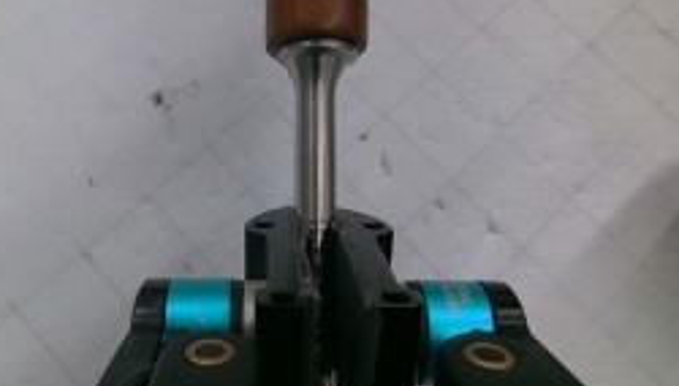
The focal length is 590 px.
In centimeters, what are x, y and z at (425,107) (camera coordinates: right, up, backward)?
(2.1, 2.2, -16.0)

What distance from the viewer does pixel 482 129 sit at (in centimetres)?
16.1

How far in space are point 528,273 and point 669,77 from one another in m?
0.071

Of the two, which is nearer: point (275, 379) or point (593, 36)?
point (275, 379)

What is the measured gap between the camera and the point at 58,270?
0.423 ft

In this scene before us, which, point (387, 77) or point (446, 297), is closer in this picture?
point (446, 297)

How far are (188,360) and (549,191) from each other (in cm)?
12.1

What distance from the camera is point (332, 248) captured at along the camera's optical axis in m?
0.087

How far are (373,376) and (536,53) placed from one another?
0.127 meters

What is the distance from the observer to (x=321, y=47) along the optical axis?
0.092 metres

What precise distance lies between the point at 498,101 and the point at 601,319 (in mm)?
60

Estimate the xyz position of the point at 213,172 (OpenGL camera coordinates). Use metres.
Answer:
(-0.031, 0.005, -0.144)

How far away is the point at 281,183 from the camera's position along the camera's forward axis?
0.146 metres

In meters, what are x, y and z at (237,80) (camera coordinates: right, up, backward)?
(-0.027, 0.029, -0.152)

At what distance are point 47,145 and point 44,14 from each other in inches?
1.46

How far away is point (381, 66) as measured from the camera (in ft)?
0.529

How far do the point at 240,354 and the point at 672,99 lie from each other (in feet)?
0.511

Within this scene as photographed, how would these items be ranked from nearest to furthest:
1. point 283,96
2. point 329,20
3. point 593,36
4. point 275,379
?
1. point 275,379
2. point 329,20
3. point 283,96
4. point 593,36

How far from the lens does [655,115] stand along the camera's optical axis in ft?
0.562

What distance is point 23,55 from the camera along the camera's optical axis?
14.4 cm

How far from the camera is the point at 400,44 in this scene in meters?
0.164

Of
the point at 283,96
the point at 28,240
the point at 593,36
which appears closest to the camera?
the point at 28,240
